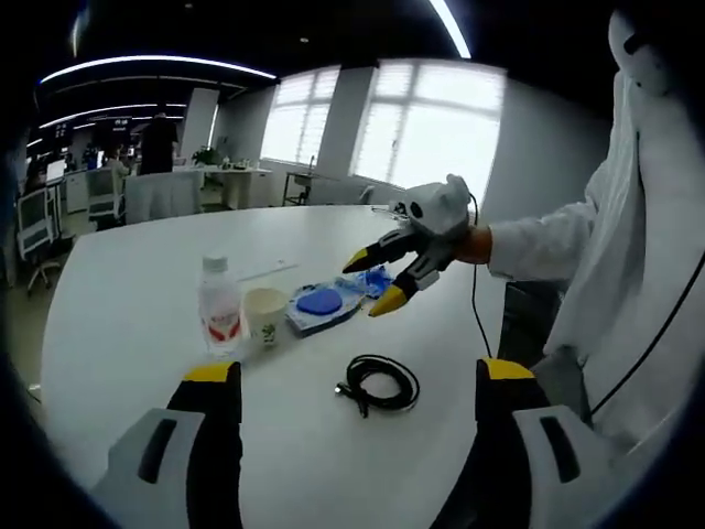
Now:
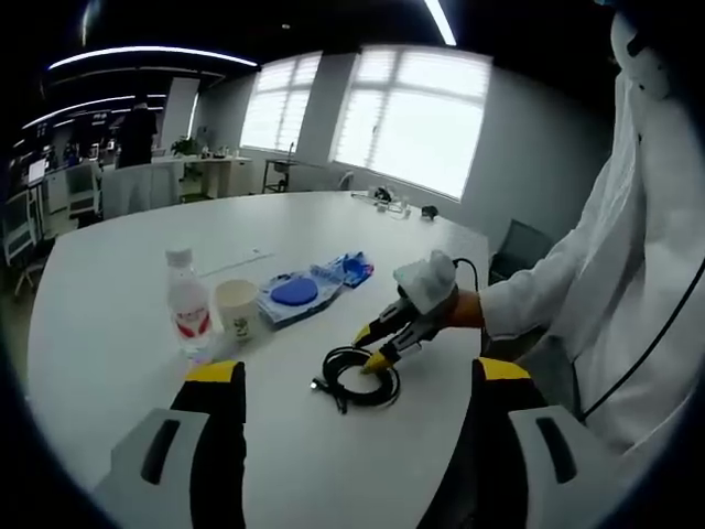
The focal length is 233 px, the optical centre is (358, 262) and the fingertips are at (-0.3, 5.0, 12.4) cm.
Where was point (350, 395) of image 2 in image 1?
[372, 399]
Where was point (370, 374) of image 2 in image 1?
[391, 380]
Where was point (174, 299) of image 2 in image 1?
[208, 304]
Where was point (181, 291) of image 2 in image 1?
[213, 297]
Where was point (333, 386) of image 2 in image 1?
[356, 391]
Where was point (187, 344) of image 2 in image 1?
[216, 347]
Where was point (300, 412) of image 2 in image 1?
[323, 415]
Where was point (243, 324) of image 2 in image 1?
[271, 330]
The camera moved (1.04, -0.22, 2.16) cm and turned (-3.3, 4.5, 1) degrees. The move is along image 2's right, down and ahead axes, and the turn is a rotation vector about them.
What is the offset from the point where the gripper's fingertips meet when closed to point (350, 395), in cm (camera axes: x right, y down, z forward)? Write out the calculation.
Match in image 1: (372, 399)
Lens distortion: too large to triangulate
Estimated depth: about 27.5 cm
Right of the camera: about -1.1 cm
Down from the camera: about 17.8 cm
From the fingertips = (right, down, depth) - fingertips = (-1.1, 17.8, 27.5) - (-0.3, 5.0, 12.4) = (-0.8, 12.8, 15.1) cm
Would the fingertips close on that exact spot? no
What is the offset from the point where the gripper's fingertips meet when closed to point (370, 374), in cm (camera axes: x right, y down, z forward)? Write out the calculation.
Match in image 1: (391, 380)
Lens distortion: too large to triangulate
Estimated depth: about 33.3 cm
Right of the camera: about 1.9 cm
Down from the camera: about 17.4 cm
From the fingertips = (right, down, depth) - fingertips = (1.9, 17.4, 33.3) - (-0.3, 5.0, 12.4) = (2.2, 12.4, 20.9) cm
Would the fingertips close on that exact spot? no
